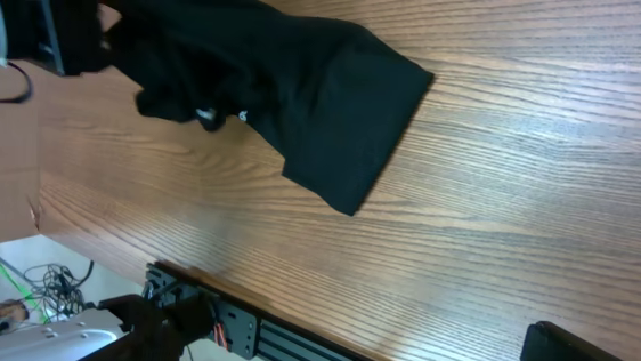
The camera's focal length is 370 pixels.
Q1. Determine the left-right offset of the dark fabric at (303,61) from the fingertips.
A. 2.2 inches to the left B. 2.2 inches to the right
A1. A. 2.2 inches to the left

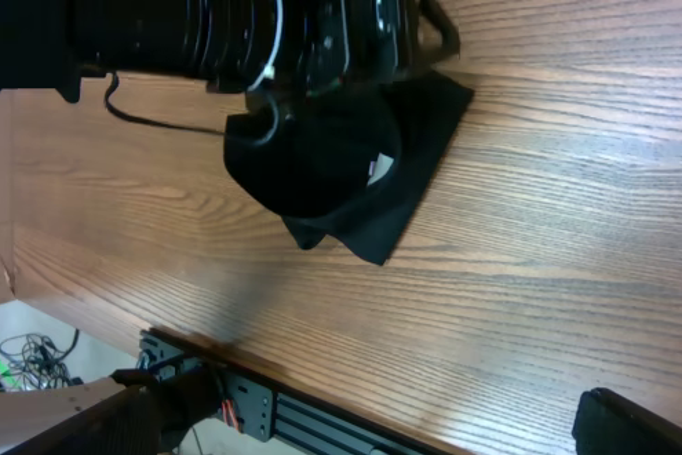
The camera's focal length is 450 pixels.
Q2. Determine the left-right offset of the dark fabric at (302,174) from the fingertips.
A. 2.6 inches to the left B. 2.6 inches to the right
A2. A. 2.6 inches to the left

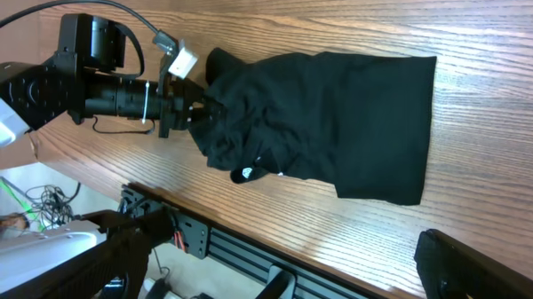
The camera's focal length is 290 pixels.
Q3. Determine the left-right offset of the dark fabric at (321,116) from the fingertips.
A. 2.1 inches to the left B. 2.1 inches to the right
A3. B. 2.1 inches to the right

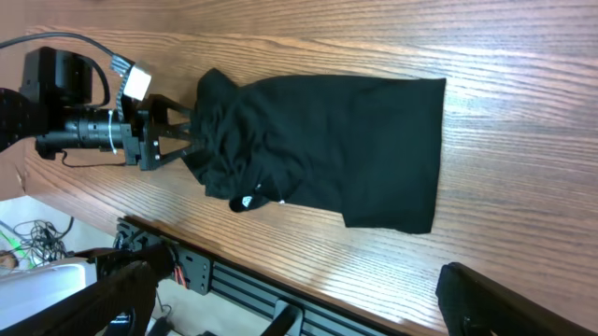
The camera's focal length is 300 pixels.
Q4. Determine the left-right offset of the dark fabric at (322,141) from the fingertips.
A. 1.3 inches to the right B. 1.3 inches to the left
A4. A. 1.3 inches to the right

